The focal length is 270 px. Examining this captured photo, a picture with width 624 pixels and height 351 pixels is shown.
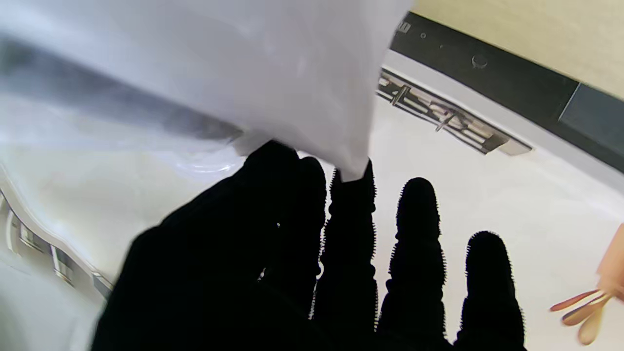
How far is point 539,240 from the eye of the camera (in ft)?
1.139

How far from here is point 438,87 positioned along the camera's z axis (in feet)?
1.270

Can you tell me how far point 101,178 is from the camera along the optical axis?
44.9cm

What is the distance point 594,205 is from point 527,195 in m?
0.082

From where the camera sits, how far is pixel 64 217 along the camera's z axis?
0.455m

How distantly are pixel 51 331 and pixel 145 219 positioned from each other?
27.9cm

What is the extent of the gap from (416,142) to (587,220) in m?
0.237

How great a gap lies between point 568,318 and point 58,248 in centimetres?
78.4

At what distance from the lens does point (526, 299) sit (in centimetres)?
34.5

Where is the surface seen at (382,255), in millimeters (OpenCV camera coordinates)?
(94, 111, 377)

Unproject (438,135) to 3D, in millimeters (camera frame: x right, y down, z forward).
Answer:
(172, -60, 379)

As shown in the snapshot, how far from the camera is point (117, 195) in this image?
440mm

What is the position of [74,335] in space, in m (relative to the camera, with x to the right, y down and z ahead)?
(-0.416, 0.271, 0.449)

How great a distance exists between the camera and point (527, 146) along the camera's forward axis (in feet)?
1.164

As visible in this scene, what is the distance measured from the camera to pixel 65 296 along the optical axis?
17.77 inches

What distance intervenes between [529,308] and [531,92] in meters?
0.290

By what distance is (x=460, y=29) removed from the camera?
338 millimetres

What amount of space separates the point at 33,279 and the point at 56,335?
4.22 inches
